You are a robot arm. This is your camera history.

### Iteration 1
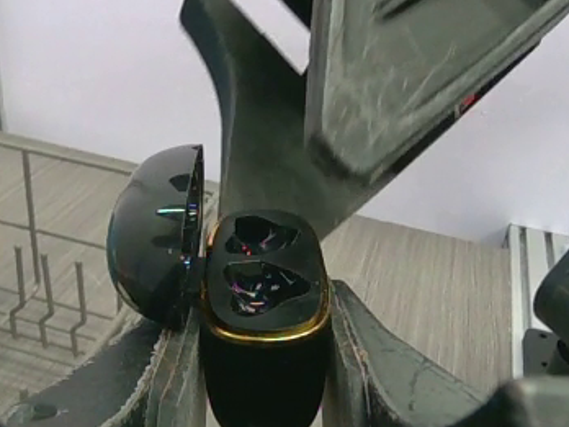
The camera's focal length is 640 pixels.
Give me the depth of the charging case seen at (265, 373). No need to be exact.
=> 12 centimeters
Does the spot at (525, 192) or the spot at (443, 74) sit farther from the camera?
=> the spot at (525, 192)
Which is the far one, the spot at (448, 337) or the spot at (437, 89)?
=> the spot at (448, 337)

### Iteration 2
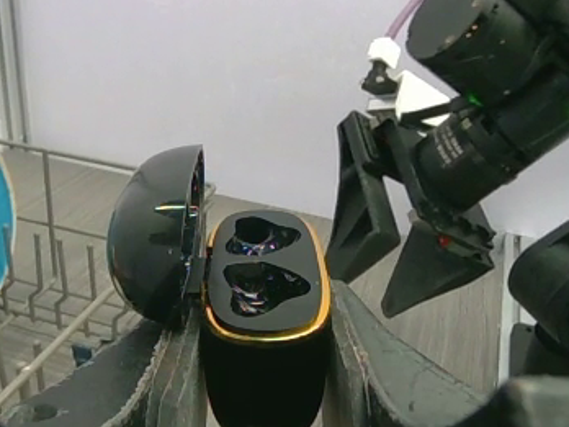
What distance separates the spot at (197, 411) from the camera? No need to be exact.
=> 11 centimeters
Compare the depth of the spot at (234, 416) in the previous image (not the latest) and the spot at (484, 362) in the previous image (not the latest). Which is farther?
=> the spot at (484, 362) in the previous image (not the latest)
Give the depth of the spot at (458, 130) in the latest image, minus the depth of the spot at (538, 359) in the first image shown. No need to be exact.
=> -13 centimeters
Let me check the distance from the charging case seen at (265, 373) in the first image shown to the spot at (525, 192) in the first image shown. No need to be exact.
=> 71 centimeters
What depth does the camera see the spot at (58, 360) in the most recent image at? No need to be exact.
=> 53 centimeters
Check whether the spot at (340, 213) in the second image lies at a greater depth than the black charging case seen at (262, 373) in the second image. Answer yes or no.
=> yes
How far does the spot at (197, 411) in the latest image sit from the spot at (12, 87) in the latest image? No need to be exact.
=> 94 centimeters
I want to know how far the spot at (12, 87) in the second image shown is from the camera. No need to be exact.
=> 94 centimeters
